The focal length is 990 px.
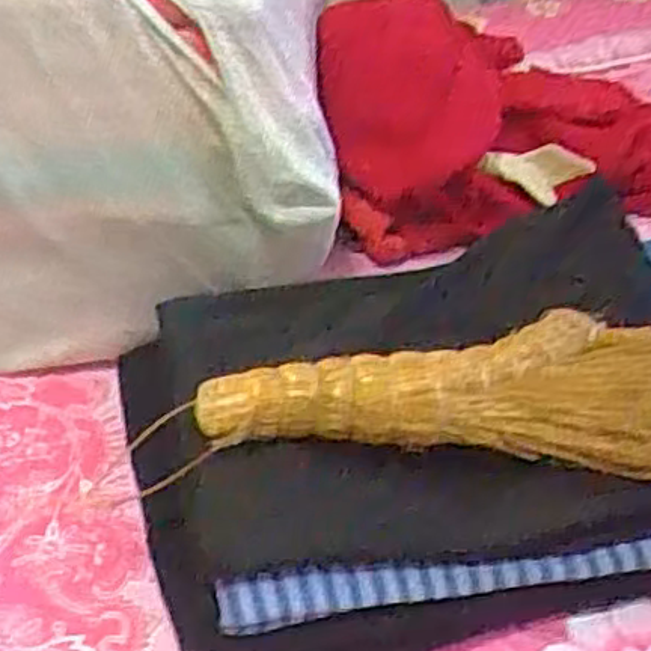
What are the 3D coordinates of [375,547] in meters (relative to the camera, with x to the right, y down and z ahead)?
(0.026, 0.113, 0.500)

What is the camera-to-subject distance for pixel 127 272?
660mm

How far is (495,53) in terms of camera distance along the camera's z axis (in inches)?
33.04

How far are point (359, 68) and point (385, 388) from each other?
0.351 m

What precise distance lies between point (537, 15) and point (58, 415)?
682mm

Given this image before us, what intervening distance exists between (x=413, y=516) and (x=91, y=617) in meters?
0.194

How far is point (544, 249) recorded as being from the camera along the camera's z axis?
0.642 meters

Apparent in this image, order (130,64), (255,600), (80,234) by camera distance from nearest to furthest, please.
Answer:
1. (255,600)
2. (130,64)
3. (80,234)

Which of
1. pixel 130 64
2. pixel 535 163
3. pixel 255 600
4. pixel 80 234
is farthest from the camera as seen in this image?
pixel 535 163

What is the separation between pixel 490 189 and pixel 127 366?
0.976 ft

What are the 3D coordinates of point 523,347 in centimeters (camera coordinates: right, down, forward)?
(10.8, 1.2, 54.6)

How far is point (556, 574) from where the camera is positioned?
509mm

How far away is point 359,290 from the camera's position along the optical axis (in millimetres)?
620

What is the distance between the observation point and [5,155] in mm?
614

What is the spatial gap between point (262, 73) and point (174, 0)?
0.219ft

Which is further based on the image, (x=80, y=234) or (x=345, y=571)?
(x=80, y=234)

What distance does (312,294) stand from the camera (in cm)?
62.7

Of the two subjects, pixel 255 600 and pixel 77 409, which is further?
pixel 77 409

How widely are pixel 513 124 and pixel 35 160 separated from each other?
359mm

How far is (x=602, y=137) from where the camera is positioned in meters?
0.789

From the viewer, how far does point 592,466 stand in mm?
500

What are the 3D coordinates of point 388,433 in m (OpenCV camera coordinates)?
(0.033, 0.056, 0.517)

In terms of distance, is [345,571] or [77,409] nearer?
[345,571]
